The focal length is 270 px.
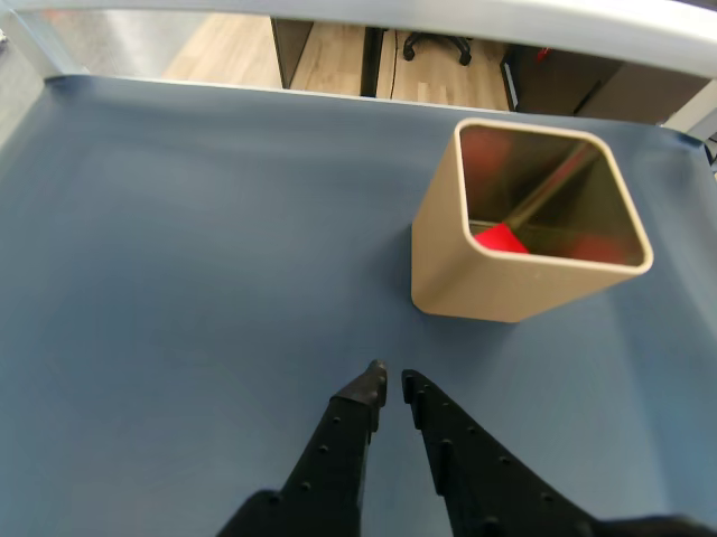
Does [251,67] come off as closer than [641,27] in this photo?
No

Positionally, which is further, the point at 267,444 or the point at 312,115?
the point at 312,115

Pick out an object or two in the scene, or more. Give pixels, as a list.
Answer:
- container [493, 285]
- red cube [501, 238]

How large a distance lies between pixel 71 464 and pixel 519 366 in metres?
0.258

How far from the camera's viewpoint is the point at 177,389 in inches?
6.28

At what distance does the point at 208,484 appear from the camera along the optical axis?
14.3 centimetres

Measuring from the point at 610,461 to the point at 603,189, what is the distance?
149 mm

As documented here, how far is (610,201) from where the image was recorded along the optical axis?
120mm

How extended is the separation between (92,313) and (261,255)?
0.110 meters

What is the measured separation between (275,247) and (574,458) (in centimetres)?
21.6

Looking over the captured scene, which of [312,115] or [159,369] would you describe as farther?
[312,115]

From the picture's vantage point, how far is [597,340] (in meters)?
0.174

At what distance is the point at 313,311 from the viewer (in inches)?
6.95

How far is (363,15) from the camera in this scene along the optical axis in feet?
0.573

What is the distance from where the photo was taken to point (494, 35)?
0.584 feet

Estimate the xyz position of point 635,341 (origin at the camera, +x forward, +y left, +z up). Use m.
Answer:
(0.175, -0.183, -0.047)

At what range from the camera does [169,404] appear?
0.514ft

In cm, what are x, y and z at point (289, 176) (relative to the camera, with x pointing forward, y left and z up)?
(20.9, 4.6, 7.0)
